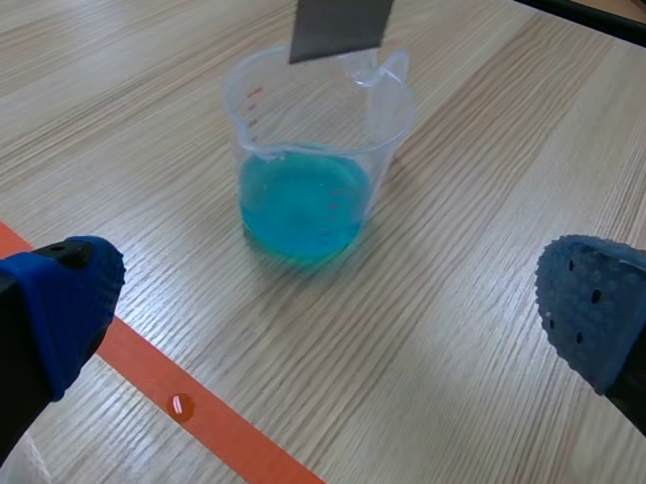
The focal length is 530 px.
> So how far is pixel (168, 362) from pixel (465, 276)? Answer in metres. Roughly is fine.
approx. 0.17 m
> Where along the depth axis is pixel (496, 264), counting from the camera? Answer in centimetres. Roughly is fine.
approx. 31 cm
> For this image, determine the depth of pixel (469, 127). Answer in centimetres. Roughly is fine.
approx. 40 cm
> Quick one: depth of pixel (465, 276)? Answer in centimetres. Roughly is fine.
approx. 30 cm
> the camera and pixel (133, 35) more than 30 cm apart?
yes
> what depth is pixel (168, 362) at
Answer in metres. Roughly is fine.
approx. 0.25 m
